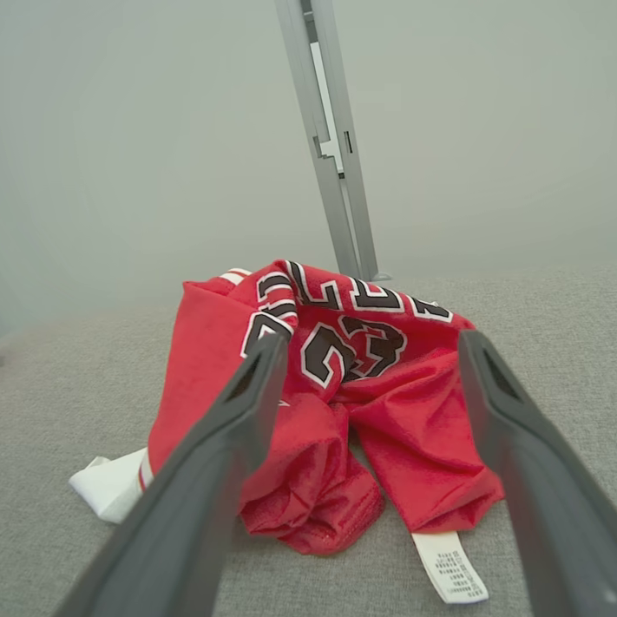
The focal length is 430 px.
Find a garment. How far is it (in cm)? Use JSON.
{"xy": [374, 378], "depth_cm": 24.6}
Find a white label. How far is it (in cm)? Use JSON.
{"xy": [450, 571], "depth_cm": 18.3}
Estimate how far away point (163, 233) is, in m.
0.849
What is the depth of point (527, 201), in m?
0.702
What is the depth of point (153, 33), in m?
0.680
